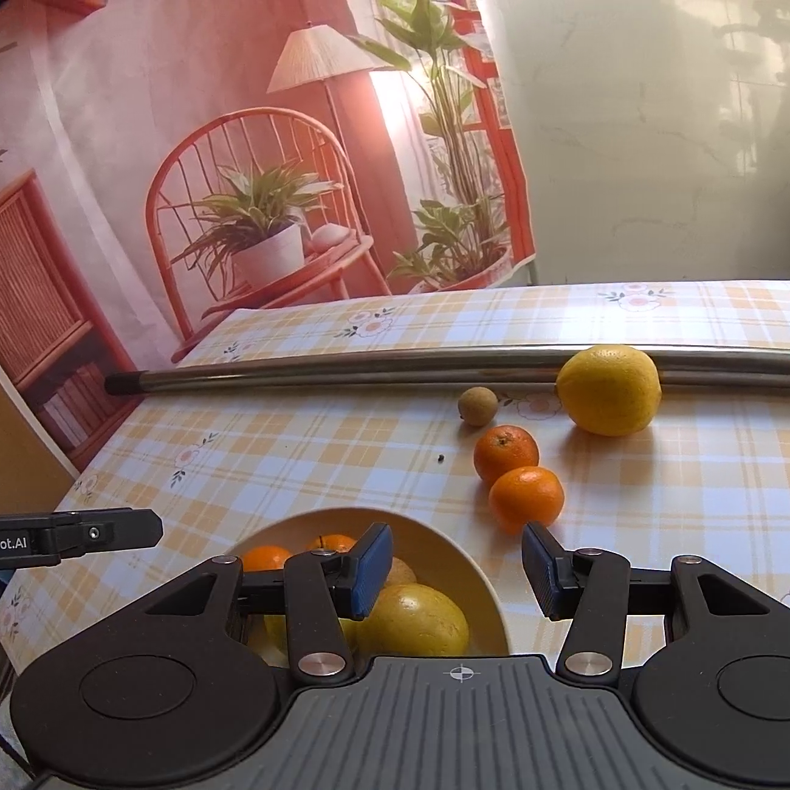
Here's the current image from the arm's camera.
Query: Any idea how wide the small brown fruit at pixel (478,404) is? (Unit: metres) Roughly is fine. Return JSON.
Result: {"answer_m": 0.03}
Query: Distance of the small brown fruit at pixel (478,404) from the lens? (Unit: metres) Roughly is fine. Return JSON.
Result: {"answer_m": 0.30}
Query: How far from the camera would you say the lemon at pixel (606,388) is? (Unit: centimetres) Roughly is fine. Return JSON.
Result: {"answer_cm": 25}
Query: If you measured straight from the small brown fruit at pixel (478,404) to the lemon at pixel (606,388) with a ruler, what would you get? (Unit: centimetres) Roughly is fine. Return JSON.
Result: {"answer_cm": 9}
